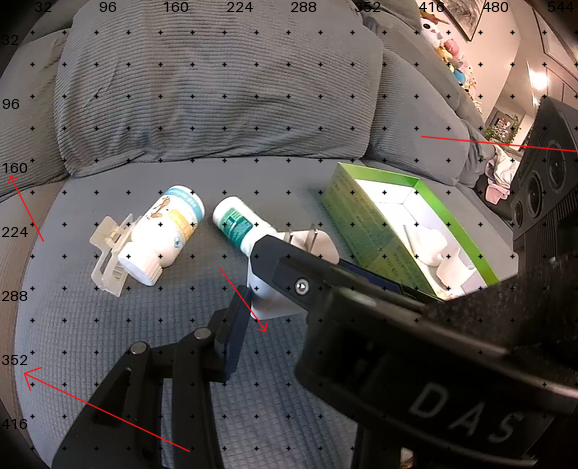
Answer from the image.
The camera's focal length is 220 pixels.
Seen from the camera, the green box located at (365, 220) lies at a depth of 0.243 m.
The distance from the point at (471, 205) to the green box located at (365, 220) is 0.847 m.
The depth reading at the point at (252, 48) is 0.242 m.
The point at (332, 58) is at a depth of 0.300 m.
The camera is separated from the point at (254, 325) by 0.178 m.
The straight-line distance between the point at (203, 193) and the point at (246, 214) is 0.103 m.
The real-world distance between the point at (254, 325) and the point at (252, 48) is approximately 0.368 m.
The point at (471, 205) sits 0.706 m from the camera.
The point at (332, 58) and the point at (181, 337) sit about 0.462 m from each other.
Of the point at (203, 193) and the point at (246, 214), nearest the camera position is the point at (246, 214).
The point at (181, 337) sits 0.152 m from the camera.
